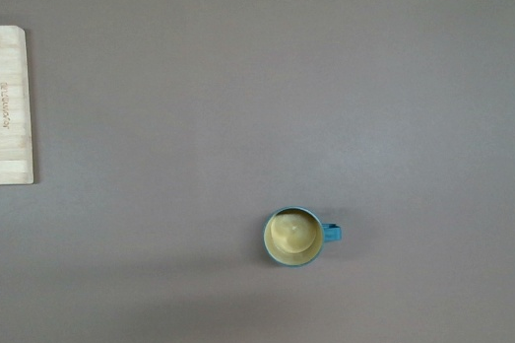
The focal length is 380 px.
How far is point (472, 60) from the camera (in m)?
0.589
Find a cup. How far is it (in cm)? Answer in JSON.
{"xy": [295, 236], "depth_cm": 58.8}
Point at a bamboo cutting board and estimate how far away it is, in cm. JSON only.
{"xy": [4, 137], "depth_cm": 58.8}
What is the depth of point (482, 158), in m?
0.598
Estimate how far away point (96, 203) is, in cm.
60.5
